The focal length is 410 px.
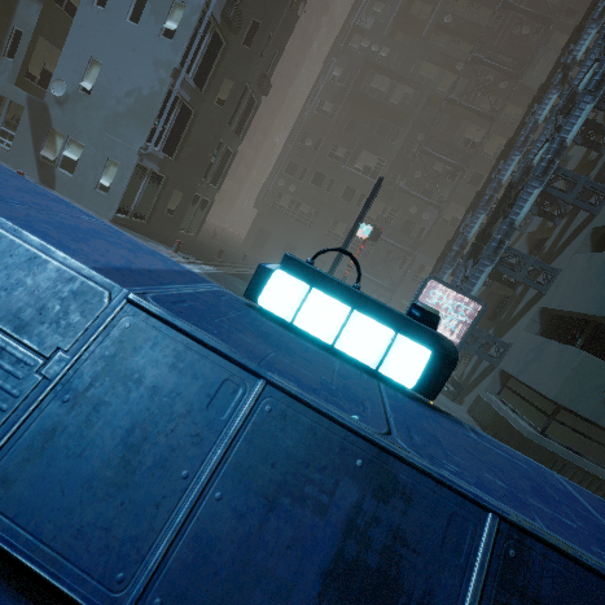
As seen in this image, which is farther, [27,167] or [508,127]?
[508,127]

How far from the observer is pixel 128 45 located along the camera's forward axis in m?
15.0

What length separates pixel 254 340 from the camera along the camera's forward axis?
196cm

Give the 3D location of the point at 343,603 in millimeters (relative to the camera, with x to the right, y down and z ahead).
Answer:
(126, 948, 1291)

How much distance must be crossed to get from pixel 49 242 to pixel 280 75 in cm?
6785

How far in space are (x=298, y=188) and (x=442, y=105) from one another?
44.6 feet

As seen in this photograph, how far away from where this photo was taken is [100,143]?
15.4m

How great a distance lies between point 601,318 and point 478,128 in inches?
1203

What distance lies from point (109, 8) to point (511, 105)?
34.2 metres

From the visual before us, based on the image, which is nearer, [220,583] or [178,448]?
[220,583]

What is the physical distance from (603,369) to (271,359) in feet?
41.0

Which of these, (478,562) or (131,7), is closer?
(478,562)

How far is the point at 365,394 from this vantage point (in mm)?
2071

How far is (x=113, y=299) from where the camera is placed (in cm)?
162

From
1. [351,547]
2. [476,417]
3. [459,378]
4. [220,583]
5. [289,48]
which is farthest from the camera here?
[289,48]

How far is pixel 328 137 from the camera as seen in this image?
38.8 meters

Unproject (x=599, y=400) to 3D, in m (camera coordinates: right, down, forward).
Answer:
(7.64, 2.59, 11.49)

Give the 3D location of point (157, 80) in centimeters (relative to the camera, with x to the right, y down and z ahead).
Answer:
(-536, -808, 1500)

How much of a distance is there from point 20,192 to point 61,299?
4.18ft

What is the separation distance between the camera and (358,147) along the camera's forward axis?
3855 centimetres

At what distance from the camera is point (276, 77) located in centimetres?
6040

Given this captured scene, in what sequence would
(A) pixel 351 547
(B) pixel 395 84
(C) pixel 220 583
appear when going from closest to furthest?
1. (C) pixel 220 583
2. (A) pixel 351 547
3. (B) pixel 395 84

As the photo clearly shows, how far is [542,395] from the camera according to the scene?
12.9 m
